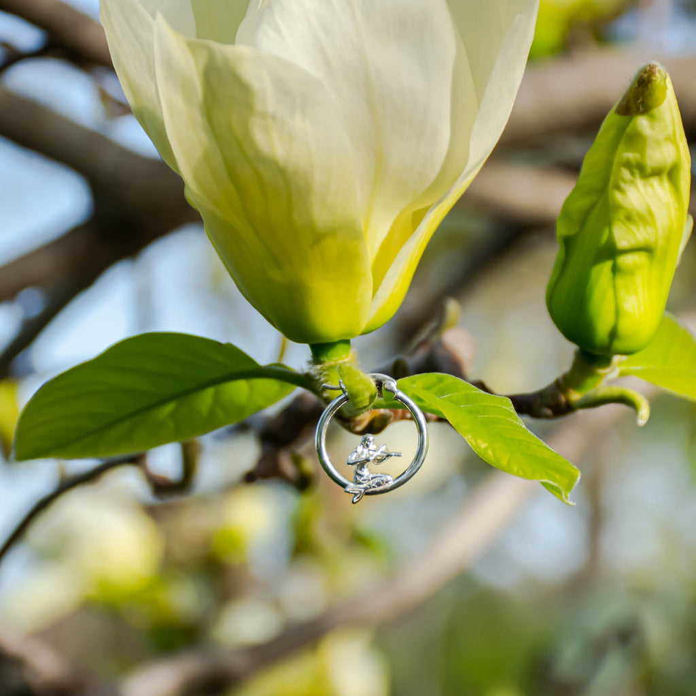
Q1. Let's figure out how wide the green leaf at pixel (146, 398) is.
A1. 2.3 cm

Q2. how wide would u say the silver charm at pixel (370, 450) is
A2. 2.1 cm

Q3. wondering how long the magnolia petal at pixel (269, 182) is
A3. 6.5 cm

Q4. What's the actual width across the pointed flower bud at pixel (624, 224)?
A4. 2.5 cm

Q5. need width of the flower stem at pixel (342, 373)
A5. 0.9 cm

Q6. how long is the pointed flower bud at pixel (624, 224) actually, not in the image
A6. 5.8 cm

